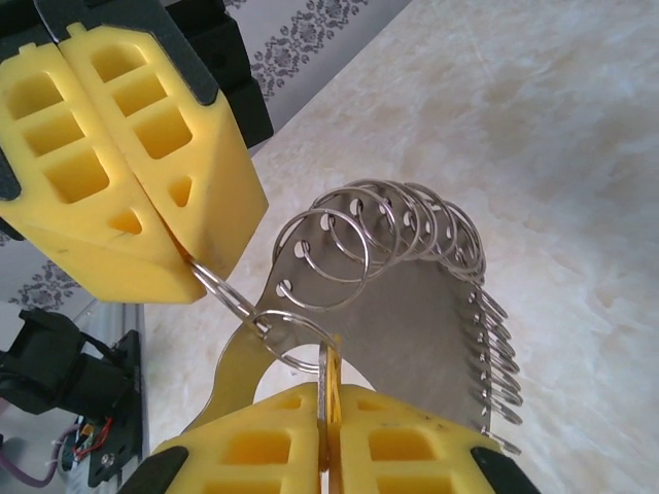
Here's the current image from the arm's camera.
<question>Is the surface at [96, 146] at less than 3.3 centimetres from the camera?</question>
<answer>nope</answer>
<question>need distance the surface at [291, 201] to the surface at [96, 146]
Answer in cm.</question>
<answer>44.5</answer>
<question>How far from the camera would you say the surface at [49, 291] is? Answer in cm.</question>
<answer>70.6</answer>
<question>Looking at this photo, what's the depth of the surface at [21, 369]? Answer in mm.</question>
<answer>383</answer>
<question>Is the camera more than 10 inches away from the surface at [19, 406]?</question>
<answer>yep</answer>
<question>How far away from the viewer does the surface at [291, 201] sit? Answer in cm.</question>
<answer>52.4</answer>
